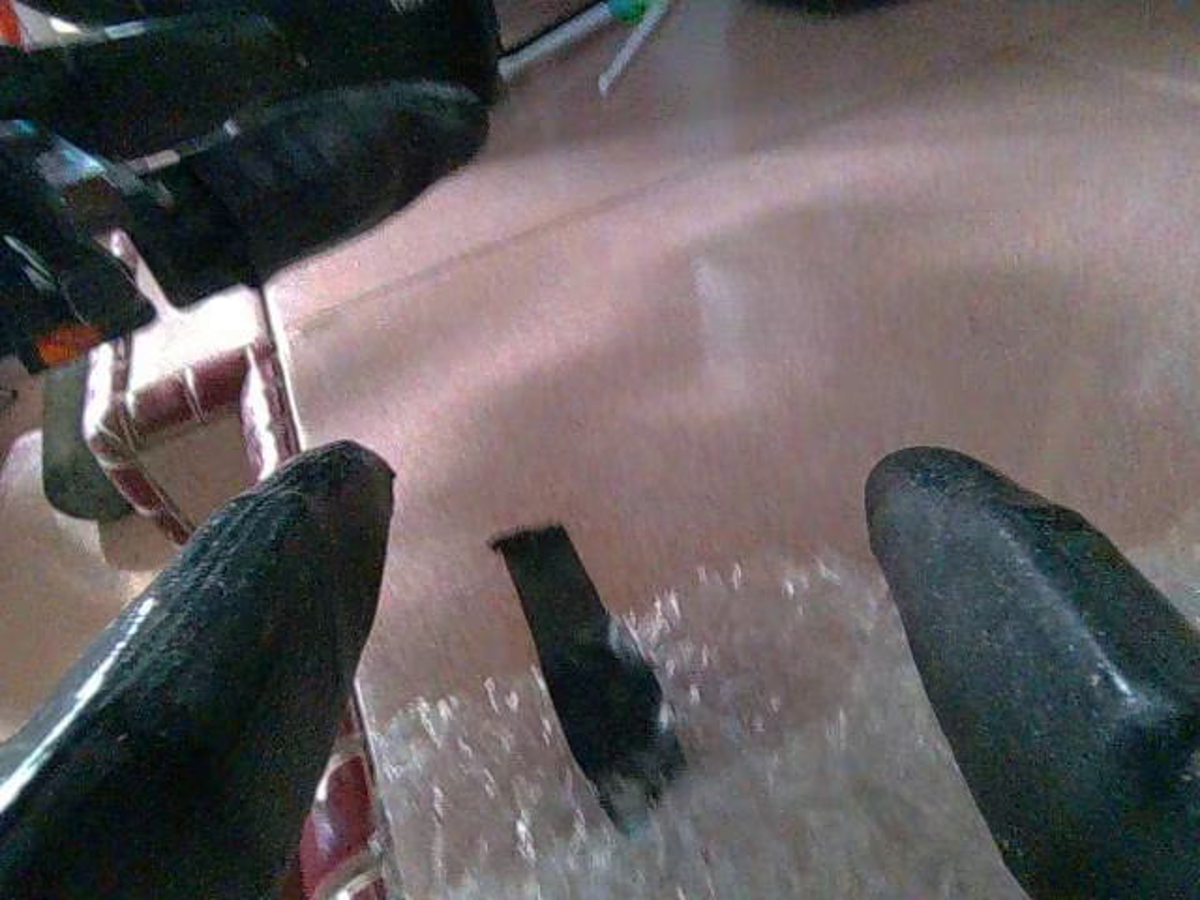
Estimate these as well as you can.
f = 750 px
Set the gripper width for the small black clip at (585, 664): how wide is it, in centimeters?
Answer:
1.7 cm
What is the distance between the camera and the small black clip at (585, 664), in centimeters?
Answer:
12.8 cm
